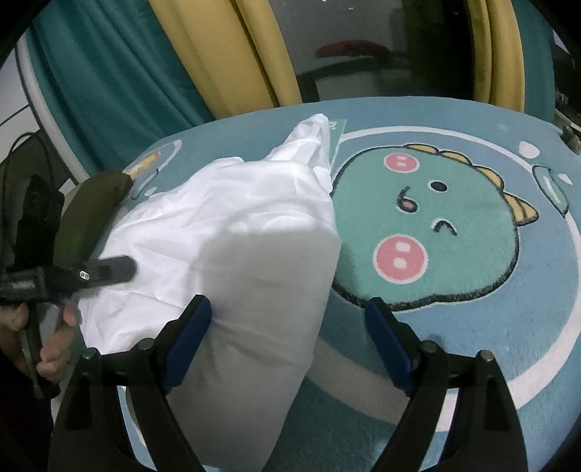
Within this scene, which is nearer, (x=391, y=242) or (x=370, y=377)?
(x=370, y=377)

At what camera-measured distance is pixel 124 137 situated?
54.1 cm

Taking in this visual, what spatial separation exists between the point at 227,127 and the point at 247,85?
0.488 ft

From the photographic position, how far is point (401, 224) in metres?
0.149

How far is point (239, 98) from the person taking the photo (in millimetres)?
484

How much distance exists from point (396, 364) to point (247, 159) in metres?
0.285

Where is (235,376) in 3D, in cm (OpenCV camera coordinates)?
(-2.5, 6.5, 9.2)

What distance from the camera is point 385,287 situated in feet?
0.406

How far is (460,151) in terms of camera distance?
17.9 centimetres

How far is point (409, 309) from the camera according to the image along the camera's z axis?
110 mm

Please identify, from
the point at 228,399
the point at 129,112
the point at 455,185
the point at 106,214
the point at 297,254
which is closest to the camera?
the point at 228,399

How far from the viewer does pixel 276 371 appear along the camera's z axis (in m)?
0.093

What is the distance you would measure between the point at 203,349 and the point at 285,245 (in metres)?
0.072

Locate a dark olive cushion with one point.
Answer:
(90,214)

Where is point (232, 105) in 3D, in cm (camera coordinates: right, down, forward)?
(-14.4, -35.8, 49.9)

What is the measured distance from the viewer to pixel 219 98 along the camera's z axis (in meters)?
0.488

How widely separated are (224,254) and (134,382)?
3.65 inches

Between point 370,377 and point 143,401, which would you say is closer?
point 143,401
